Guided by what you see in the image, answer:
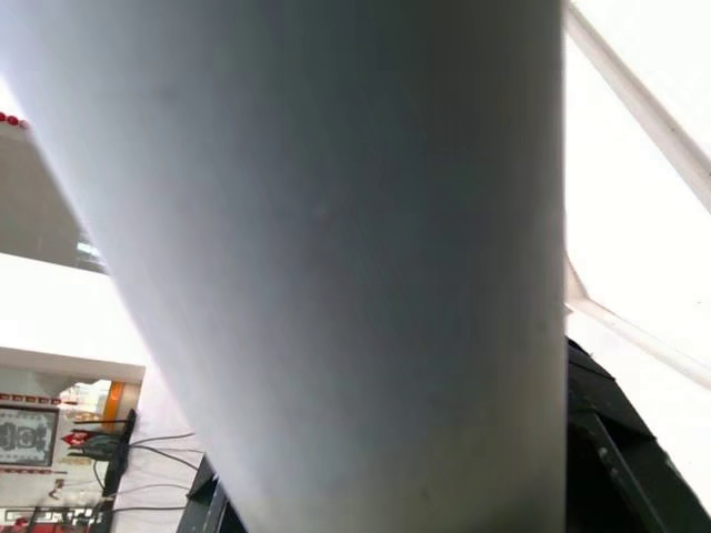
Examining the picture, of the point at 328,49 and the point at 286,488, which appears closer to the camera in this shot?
the point at 328,49

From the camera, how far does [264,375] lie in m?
0.056

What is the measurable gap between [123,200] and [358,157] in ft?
0.089

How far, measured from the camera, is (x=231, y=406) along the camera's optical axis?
0.060 m

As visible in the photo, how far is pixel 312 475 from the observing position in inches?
2.43

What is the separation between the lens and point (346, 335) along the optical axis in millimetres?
53

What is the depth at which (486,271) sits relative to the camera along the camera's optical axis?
5.3cm

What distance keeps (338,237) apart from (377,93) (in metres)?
0.015

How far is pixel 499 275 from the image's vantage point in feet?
0.175

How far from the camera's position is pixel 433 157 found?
0.155 ft

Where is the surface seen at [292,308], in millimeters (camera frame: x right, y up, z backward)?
(-7, -5, -52)

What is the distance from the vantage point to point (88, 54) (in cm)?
4.5

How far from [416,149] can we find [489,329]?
24 mm

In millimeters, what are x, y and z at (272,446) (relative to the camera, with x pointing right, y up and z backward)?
(-11, -25, -61)

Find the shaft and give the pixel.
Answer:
(333, 255)
